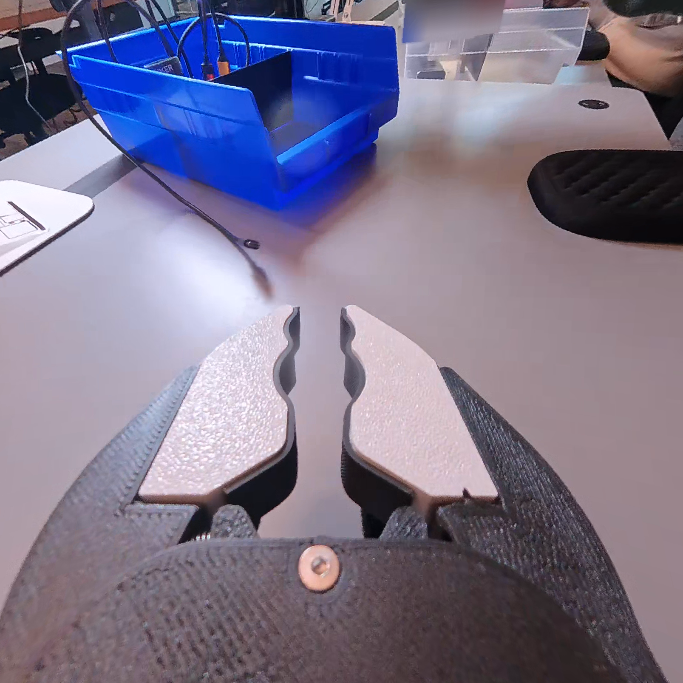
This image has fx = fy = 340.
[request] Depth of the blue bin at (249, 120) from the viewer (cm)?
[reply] 25.0 cm
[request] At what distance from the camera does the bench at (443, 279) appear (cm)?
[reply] 26.3 cm
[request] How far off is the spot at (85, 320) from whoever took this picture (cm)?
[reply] 23.8 cm
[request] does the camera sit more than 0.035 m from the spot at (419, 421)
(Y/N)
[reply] Y
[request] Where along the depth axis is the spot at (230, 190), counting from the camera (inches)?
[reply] 13.2 in
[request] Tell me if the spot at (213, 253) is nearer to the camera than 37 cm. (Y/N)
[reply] Y
